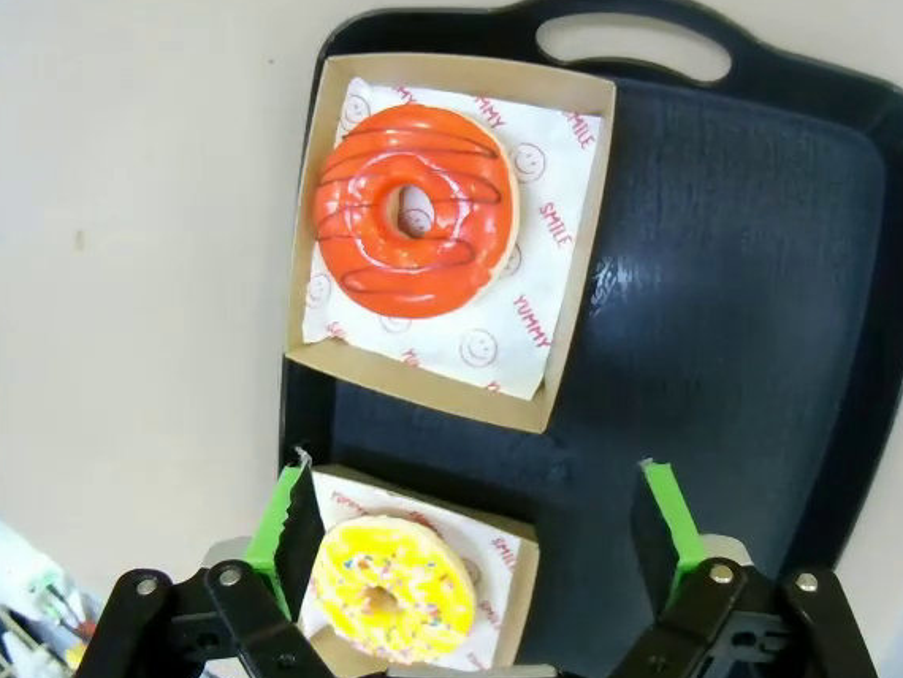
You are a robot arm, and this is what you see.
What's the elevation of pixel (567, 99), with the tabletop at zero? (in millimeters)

22 millimeters

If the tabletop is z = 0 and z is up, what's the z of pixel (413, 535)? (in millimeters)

36 millimeters

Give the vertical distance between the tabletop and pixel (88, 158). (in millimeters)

0 millimeters

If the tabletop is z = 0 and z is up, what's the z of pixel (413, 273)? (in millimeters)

40 millimeters

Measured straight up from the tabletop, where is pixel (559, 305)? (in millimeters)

17 millimeters

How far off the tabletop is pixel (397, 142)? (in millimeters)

40 millimeters

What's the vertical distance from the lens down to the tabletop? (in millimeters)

262 millimeters

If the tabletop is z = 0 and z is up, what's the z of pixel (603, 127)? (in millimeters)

20 millimeters

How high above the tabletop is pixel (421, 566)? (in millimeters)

39 millimeters

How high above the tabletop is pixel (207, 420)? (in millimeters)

0 millimeters

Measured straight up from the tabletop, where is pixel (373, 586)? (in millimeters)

41 millimeters

